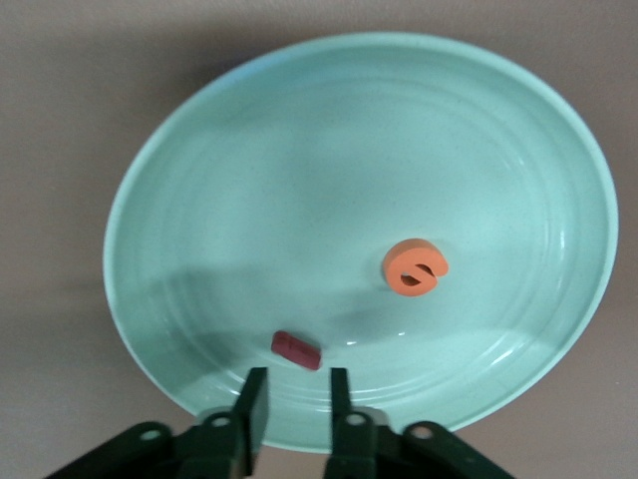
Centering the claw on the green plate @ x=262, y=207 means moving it one centimetre left and eight centimetres up.
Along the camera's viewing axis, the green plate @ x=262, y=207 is fifteen centimetres out.
